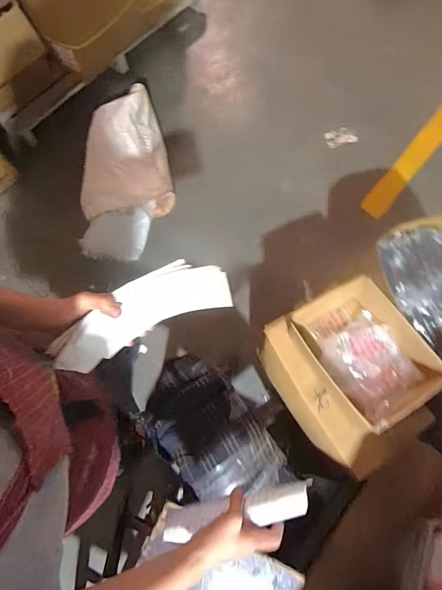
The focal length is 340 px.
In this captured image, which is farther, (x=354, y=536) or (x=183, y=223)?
(x=183, y=223)

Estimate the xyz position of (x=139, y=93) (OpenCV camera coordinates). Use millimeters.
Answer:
(-348, -858, 1436)

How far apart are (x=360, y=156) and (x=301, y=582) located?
61.69 inches

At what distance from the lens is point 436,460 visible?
1222 millimetres

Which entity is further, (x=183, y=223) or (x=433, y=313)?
(x=183, y=223)

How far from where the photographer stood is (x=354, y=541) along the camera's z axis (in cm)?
112.8

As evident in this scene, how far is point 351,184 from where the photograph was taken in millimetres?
1563

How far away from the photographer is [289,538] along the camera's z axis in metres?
1.233

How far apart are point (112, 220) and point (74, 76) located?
31.08 inches

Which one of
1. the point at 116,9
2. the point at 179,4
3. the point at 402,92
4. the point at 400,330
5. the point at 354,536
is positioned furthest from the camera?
the point at 179,4

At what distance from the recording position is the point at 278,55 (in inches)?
68.63

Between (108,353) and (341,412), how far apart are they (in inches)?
24.19

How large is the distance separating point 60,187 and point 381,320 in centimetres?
159.4

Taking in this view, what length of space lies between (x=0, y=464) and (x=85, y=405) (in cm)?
37.5

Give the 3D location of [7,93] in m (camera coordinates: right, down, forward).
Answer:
(-1.024, -0.965, 1.609)

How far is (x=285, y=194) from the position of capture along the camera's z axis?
5.434 ft

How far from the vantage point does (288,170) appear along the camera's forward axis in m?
1.650

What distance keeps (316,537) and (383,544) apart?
22.5 cm

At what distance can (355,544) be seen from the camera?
3.656 ft

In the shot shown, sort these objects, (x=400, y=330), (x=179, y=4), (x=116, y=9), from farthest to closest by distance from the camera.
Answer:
(x=179, y=4) > (x=116, y=9) > (x=400, y=330)

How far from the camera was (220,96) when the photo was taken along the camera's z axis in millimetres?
1714

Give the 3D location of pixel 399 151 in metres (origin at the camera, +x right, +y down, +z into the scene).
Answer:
(0.796, -0.640, 1.513)

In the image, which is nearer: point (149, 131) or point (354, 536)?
point (354, 536)
